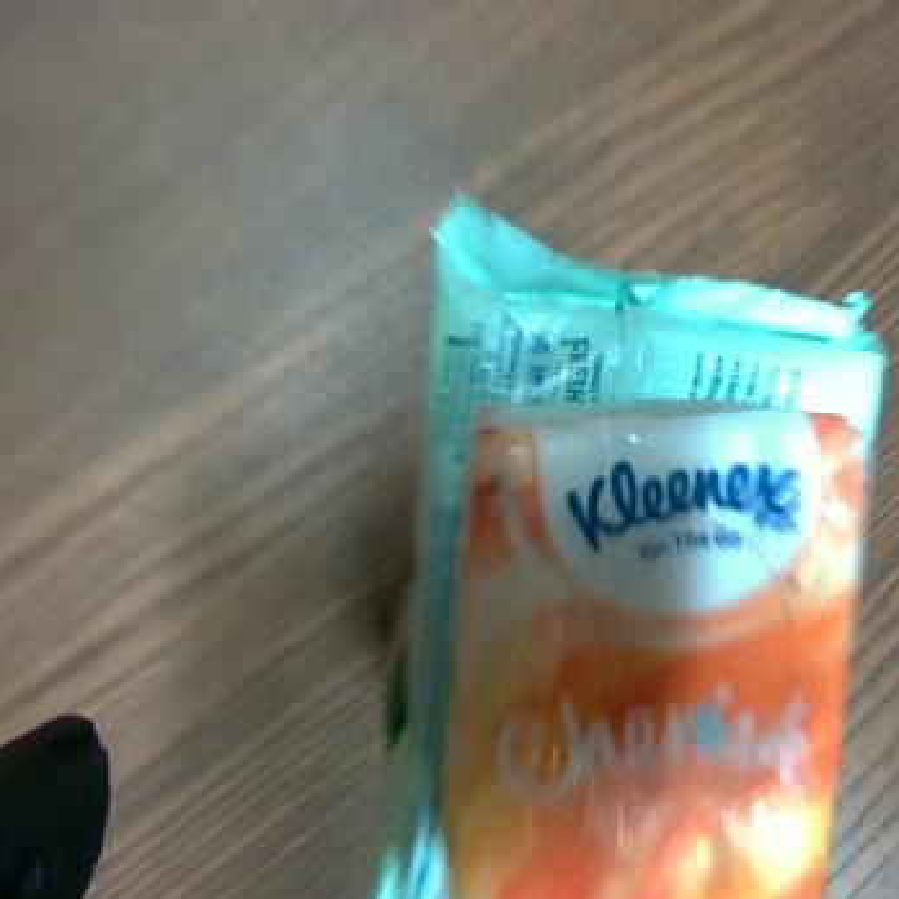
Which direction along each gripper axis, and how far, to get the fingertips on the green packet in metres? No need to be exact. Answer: 0.01 to the right, 0.03 up and 0.05 forward
